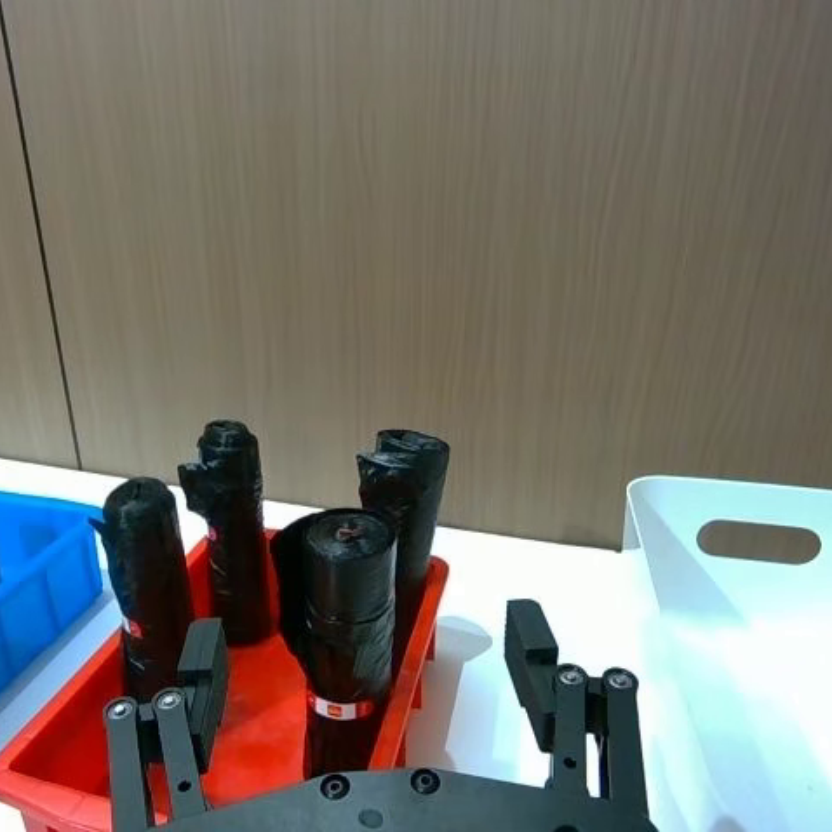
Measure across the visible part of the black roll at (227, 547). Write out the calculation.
Physical size ≈ 15.9 cm
Edges: (214, 421), (238, 643)
Size in pixels = √((238 − 214)² + (643 − 421)²) = 223 px
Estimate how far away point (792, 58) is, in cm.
43.7
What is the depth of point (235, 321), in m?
0.633
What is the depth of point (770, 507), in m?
0.464
